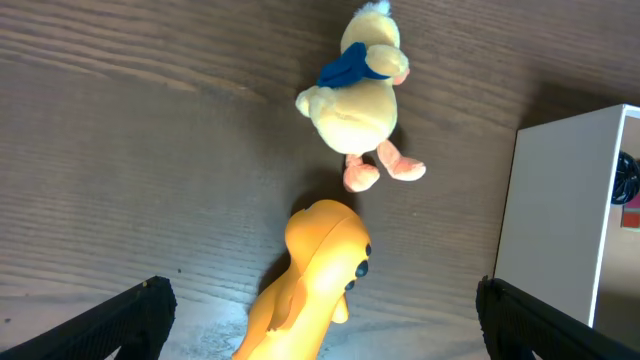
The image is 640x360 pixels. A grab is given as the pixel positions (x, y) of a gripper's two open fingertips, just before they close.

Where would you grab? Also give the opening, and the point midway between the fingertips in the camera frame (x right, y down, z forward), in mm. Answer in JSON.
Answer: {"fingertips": [[310, 134], [404, 80]], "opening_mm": 88, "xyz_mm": [28, -58, 254]}

